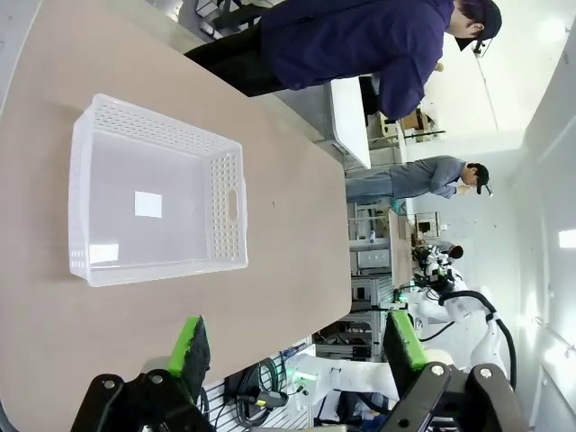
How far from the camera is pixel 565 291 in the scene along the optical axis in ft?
7.601

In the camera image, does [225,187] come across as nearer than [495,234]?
Yes

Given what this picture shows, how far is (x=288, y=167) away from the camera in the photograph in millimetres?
841

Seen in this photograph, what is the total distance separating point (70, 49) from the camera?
0.327m

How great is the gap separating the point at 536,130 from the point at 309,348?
3.609 meters

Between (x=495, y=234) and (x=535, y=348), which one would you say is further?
(x=495, y=234)

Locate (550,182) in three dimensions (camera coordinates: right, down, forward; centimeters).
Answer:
(279.9, -41.1, 265.7)

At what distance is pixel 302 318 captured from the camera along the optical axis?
83.9cm

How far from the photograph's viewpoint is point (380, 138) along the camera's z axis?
3.722 m

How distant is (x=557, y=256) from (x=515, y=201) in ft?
2.988

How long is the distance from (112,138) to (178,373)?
397mm

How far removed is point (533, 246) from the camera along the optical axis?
2.895 meters

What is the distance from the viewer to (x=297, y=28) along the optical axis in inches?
36.12

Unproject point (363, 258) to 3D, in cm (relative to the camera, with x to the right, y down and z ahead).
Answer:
(75.1, 37.7, 317.2)

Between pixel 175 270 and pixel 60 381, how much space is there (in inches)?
8.66

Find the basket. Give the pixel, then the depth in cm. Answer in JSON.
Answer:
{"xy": [230, 211], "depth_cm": 53.9}

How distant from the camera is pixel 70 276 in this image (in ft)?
1.083

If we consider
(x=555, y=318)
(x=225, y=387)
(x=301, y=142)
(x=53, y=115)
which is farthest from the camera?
(x=555, y=318)
